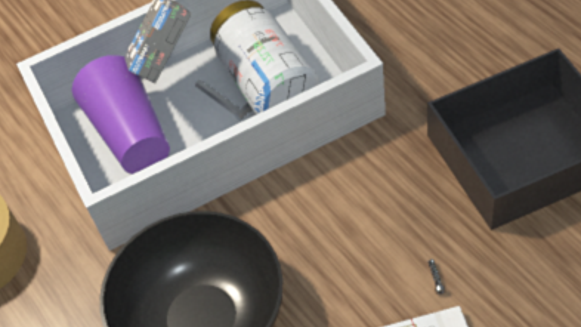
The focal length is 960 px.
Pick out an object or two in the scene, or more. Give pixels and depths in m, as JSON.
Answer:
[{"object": "jar", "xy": [260, 55], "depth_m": 0.920}, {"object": "cup", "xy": [121, 113], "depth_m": 0.909}, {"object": "box", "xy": [157, 37], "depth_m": 0.884}]

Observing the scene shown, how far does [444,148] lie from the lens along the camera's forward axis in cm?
90.0

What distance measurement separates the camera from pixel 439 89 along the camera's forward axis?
3.170 ft

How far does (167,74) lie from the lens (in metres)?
1.02

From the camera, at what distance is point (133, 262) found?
848 mm
